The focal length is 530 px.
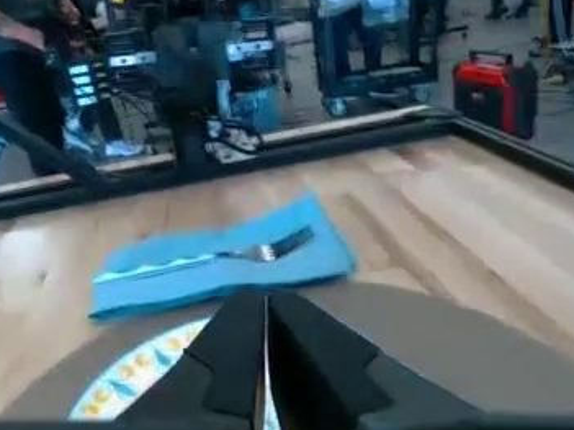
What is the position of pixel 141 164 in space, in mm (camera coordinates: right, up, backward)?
(-226, 78, -792)

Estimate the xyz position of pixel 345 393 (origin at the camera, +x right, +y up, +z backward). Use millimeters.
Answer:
(7, -21, -64)

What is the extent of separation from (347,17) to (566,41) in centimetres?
168.8

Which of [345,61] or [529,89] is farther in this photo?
[345,61]

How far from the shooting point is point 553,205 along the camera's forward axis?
0.541 m

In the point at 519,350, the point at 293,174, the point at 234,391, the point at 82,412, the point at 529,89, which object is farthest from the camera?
the point at 529,89

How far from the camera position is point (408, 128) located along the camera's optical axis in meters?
0.793

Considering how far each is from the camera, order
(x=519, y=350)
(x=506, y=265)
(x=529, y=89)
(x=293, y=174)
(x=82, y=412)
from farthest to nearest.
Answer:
(x=529, y=89) → (x=293, y=174) → (x=506, y=265) → (x=519, y=350) → (x=82, y=412)

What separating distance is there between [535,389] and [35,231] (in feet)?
1.877

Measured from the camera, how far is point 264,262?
1.572 feet

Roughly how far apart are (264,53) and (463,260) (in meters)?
0.316

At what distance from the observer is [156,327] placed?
0.411 meters

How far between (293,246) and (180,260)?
10.7 centimetres

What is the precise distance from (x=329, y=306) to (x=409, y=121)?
473mm

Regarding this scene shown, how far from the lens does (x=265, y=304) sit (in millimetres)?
94

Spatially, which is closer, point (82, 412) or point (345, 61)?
point (82, 412)

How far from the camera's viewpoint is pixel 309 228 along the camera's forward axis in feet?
1.675

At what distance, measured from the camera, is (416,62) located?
387.6cm

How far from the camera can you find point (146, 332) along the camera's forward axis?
1.337 ft

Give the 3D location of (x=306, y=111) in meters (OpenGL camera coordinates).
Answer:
(0.122, 0.721, -3.753)

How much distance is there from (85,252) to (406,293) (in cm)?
34.8

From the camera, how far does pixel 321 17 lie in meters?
3.599
